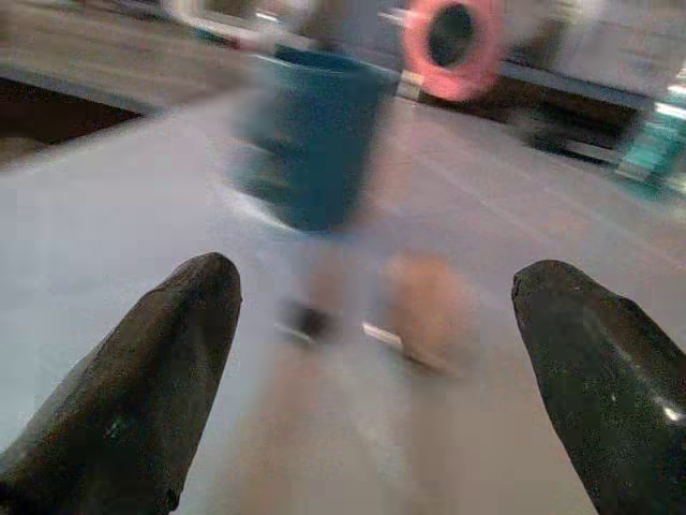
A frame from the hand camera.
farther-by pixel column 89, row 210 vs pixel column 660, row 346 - 15.2 centimeters.
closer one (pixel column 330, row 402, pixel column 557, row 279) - Pixel column 557, row 279.
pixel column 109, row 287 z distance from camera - 16.8 centimeters.
